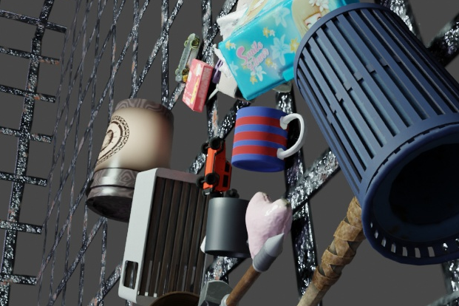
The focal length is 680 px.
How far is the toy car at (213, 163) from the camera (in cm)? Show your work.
Edge pixels: (217, 137), (213, 196)
Actual size across the view: about 9.9 cm
Size in pixels = sqrt((217 - 213)^2 + (196 - 137)^2) = 59 px
Depth = focal length * actual size / size in pixels = 680 * 9.9 / 59 = 114.1 cm
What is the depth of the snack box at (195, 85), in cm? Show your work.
Edge pixels: (203, 61), (191, 110)
Actual size across the view: about 9.7 cm
Size in pixels = sqrt((203 - 191)^2 + (110 - 61)^2) = 50 px
Depth = focal length * actual size / size in pixels = 680 * 9.7 / 50 = 131.9 cm
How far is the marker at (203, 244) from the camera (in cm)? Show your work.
Edge pixels: (236, 189), (201, 251)
Actual size across the view: about 11.5 cm
Size in pixels = sqrt((236 - 201)^2 + (251 - 189)^2) = 71 px
Depth = focal length * actual size / size in pixels = 680 * 11.5 / 71 = 110.1 cm
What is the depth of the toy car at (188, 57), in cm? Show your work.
Edge pixels: (195, 33), (180, 82)
Actual size across the view: about 10.6 cm
Size in pixels = sqrt((195 - 180)^2 + (82 - 33)^2) = 51 px
Depth = focal length * actual size / size in pixels = 680 * 10.6 / 51 = 141.3 cm
